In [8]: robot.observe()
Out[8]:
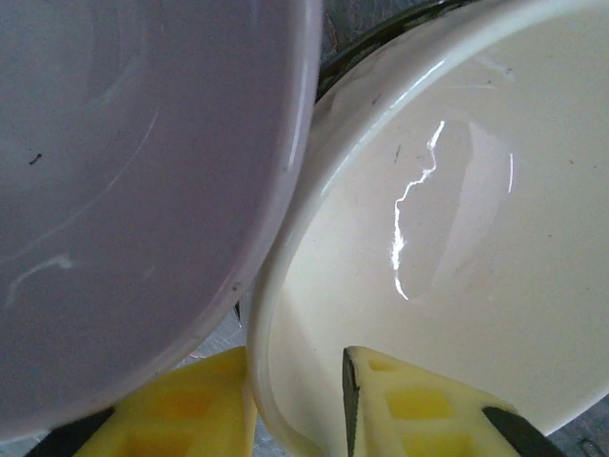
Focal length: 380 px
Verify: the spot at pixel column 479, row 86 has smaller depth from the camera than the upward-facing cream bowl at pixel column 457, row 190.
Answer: yes
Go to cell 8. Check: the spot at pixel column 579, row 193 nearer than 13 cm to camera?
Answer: yes
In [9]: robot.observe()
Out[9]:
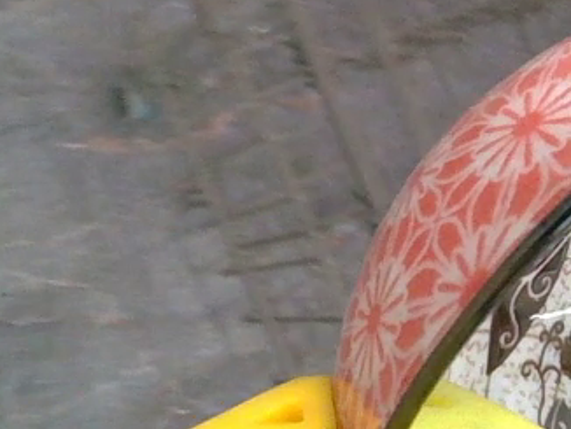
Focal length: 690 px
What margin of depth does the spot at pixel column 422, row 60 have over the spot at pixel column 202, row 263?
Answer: approximately 10.5 cm
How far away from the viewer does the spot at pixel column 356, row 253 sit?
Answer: approximately 49.2 cm
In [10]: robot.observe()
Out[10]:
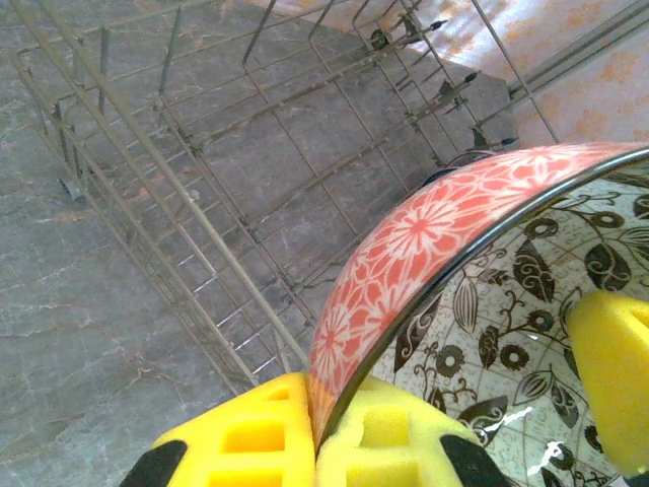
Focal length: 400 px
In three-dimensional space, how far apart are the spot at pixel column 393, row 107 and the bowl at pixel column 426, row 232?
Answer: approximately 58.9 cm
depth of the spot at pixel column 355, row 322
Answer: approximately 7.1 cm
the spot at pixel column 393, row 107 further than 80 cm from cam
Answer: no
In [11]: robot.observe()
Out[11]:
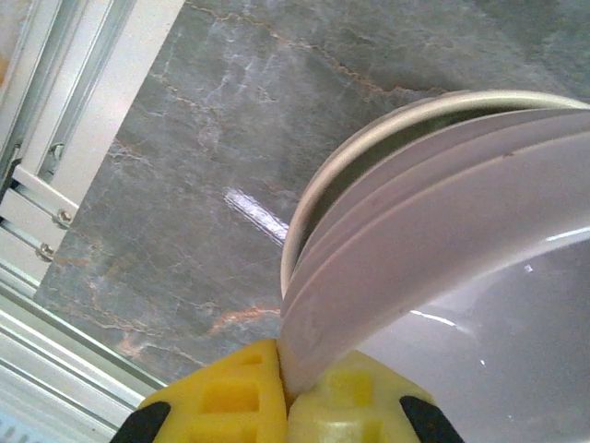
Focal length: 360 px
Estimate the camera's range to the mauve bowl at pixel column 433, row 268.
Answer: approximately 5.7 cm
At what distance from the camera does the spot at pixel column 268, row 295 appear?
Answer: approximately 19.7 cm
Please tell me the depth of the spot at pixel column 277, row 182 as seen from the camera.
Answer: approximately 17.0 cm
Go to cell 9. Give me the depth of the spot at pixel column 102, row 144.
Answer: approximately 42.4 cm
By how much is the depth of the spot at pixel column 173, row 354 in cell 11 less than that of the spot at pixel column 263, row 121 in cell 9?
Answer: 25.1 cm
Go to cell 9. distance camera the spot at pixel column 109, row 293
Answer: approximately 41.4 cm
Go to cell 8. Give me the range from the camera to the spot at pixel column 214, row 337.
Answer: approximately 16.7 cm
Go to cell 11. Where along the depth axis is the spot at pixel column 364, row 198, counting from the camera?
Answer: approximately 8.1 cm
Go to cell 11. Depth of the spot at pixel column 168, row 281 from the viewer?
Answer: approximately 20.1 cm
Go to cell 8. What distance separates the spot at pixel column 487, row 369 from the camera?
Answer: approximately 11.2 cm
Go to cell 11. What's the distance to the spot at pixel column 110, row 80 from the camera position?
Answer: approximately 17.6 cm
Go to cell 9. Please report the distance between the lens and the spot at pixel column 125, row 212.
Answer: approximately 42.5 cm
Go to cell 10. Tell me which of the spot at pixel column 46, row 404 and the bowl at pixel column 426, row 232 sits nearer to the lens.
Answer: the bowl at pixel column 426, row 232
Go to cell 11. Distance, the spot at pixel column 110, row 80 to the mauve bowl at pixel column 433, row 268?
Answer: approximately 18.0 cm
